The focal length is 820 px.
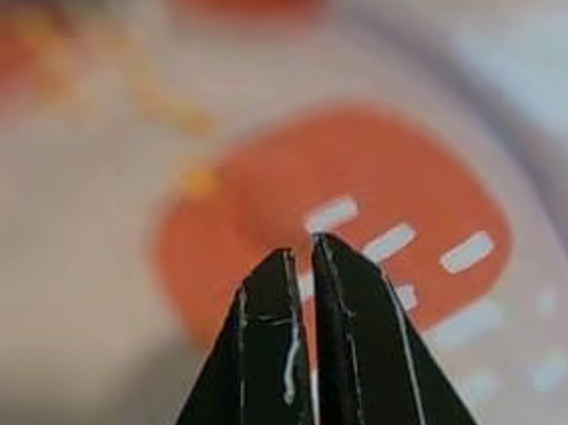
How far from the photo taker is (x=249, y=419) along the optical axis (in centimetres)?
8.2

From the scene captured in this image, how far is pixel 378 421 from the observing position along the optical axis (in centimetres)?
8.0

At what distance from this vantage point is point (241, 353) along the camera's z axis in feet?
0.293

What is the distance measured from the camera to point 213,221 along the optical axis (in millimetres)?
169

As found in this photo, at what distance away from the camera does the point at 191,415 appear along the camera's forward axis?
0.286 ft

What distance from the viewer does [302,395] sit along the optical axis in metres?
0.084

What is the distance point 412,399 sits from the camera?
84 mm

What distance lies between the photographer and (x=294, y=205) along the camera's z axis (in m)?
0.169

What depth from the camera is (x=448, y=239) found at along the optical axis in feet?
0.639
